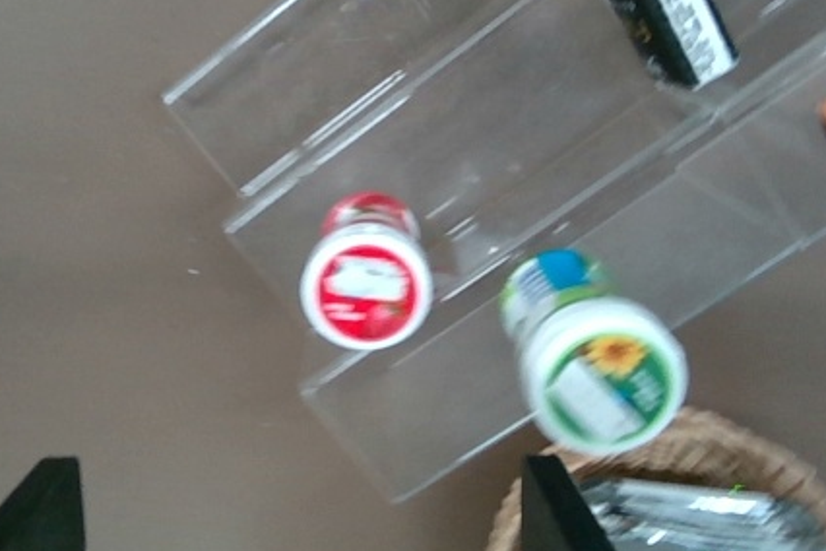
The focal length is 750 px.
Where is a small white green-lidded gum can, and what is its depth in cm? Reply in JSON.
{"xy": [603, 369], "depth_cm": 26.0}
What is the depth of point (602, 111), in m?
0.39
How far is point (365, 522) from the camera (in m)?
0.55
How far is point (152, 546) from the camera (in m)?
0.56
